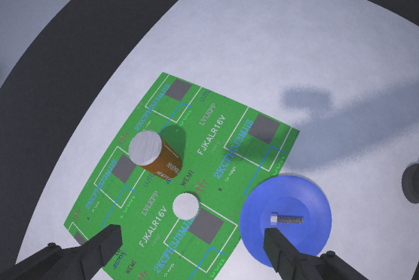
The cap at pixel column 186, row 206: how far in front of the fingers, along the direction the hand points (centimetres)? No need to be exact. 30
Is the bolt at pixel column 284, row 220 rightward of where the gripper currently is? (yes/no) yes
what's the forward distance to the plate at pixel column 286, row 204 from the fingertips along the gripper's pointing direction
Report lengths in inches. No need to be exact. 11
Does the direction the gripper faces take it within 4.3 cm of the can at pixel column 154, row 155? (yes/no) no
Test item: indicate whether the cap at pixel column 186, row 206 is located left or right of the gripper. left
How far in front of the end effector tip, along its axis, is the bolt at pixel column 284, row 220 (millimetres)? 247
